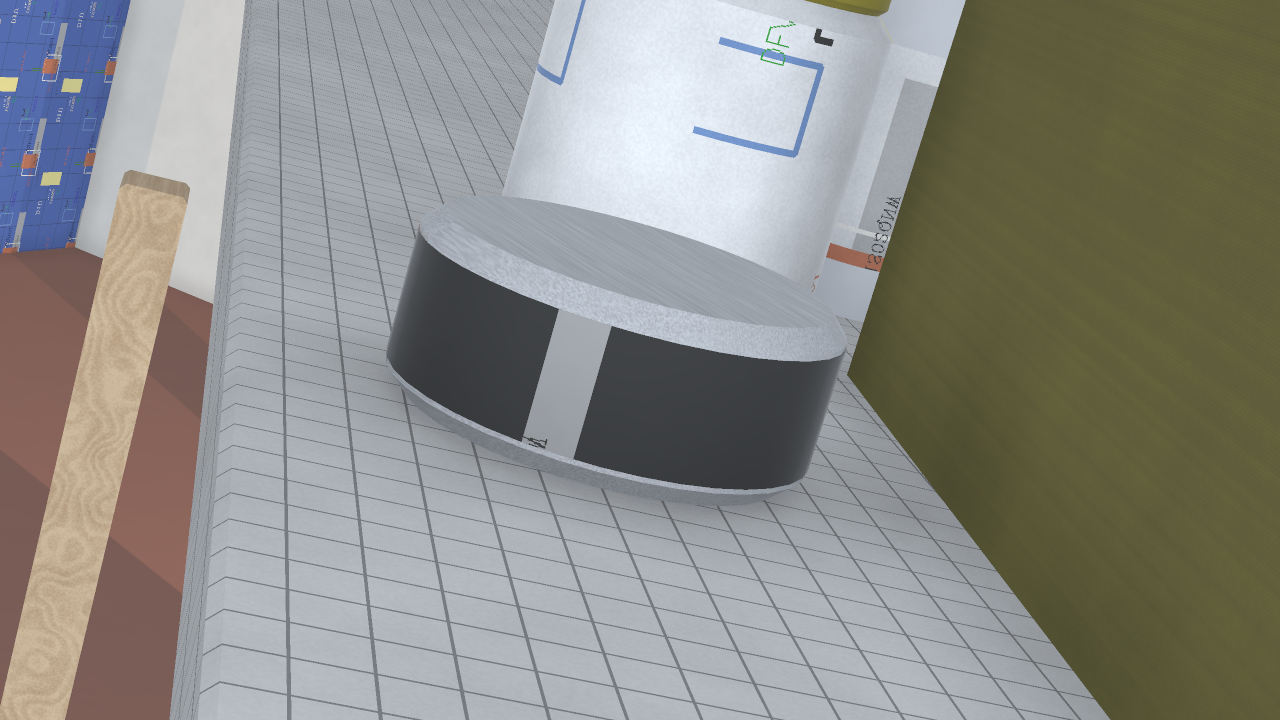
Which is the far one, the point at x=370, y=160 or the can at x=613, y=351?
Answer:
point at x=370, y=160
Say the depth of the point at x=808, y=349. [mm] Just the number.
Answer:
391
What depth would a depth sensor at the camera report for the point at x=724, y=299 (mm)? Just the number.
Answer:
398
